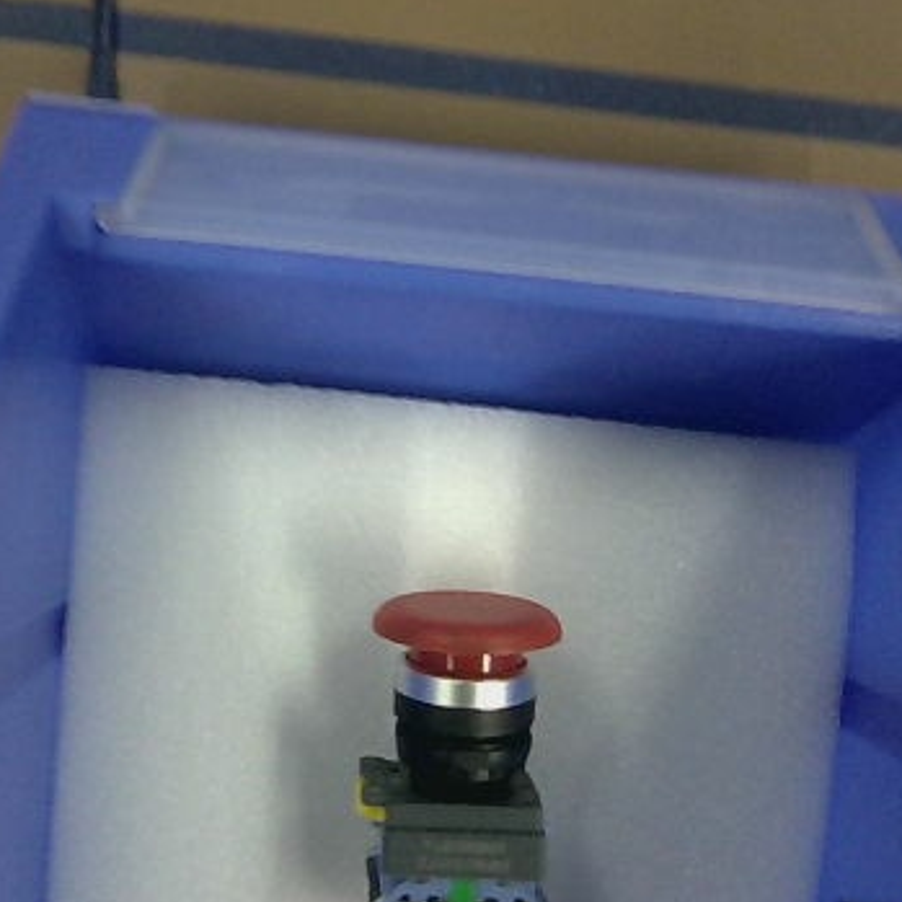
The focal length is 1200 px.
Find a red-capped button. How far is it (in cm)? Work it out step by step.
Location: (453, 631)
Opposite edges: (373, 626), (555, 642)
Size in pixels = √((555 - 373)² + (642 - 626)²) = 183 px
Physical size ≈ 3.7 cm
Depth = focal length × physical size / size in pixels = 1200 × 3.7 / 183 = 24.3 cm
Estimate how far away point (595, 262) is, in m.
0.230
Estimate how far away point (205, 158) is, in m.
0.237
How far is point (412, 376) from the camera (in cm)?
26.0
